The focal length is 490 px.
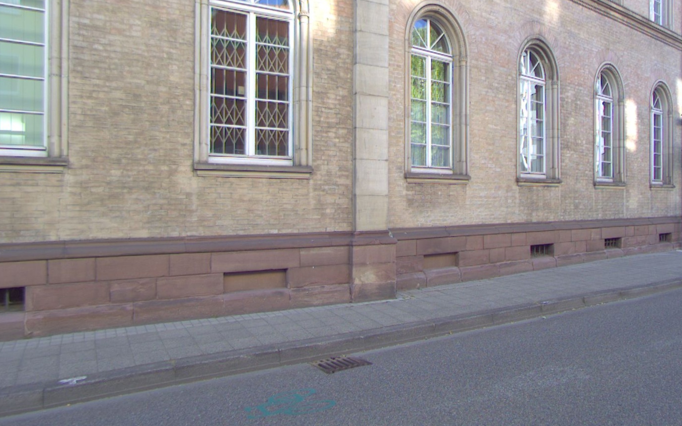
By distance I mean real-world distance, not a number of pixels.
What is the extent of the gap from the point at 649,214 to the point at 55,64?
14093 millimetres

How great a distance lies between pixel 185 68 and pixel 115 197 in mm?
1673

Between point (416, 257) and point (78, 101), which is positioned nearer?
point (78, 101)

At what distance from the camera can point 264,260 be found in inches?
249

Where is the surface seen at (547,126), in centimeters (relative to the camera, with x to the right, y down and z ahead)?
(446, -178, 1034)

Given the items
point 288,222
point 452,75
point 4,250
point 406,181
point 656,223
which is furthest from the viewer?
point 656,223

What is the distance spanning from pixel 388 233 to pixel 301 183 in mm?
1575

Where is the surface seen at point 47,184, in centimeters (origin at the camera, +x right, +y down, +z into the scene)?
(-314, -29, 534)

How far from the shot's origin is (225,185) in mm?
6172

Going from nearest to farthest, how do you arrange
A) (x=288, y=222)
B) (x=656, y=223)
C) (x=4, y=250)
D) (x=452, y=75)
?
(x=4, y=250)
(x=288, y=222)
(x=452, y=75)
(x=656, y=223)

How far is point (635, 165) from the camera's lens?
41.6 feet

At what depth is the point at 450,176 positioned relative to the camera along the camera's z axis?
27.7 feet

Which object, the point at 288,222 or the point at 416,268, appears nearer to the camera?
the point at 288,222

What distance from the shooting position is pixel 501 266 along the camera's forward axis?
9.18 m

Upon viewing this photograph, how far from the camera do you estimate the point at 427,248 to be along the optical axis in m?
8.09

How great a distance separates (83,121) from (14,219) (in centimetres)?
119

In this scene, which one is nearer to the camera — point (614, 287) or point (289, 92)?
point (289, 92)

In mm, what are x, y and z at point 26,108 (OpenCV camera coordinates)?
(-3427, -1103, 5401)

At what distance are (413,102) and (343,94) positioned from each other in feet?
6.55

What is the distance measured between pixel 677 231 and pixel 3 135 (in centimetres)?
1606

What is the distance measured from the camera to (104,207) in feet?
18.3

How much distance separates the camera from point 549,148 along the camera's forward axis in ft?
34.0

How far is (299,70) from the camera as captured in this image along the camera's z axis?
6.57m
